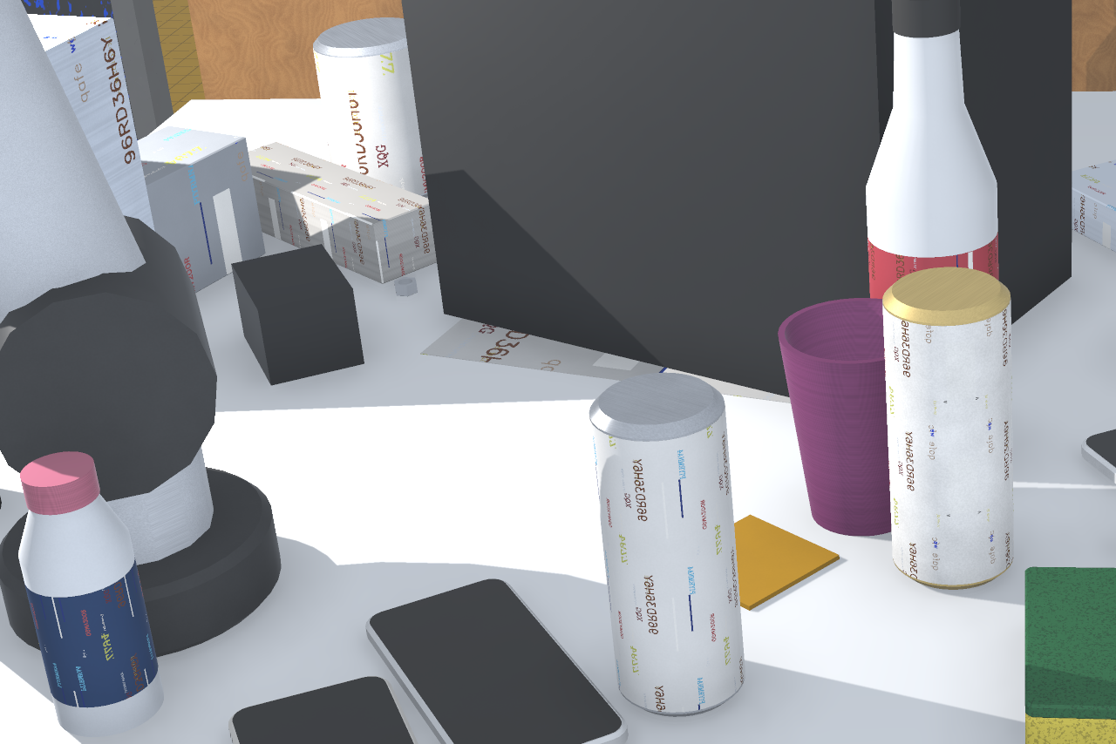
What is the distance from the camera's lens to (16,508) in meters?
1.11

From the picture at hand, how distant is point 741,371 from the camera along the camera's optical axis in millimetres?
1145

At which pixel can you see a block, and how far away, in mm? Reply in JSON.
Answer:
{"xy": [297, 314], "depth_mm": 1197}

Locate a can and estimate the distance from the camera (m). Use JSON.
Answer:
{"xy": [669, 542], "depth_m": 0.844}

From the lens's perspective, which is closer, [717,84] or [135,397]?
[135,397]

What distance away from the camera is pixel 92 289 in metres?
0.90

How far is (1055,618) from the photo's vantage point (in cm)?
87.1

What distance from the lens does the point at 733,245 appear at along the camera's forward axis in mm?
1113

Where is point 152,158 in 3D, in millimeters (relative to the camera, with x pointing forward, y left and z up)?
(1334, 249, 131)

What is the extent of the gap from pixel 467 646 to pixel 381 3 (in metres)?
0.85

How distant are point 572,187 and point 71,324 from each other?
1.141 ft

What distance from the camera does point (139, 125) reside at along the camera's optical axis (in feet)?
11.72

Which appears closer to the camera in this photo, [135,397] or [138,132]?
[135,397]

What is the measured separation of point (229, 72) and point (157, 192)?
0.45 meters

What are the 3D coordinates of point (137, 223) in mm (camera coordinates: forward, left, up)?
(993, 192, 68)

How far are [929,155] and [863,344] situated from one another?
9.5 centimetres

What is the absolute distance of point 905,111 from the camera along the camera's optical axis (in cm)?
97.9

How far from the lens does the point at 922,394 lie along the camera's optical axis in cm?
90.7
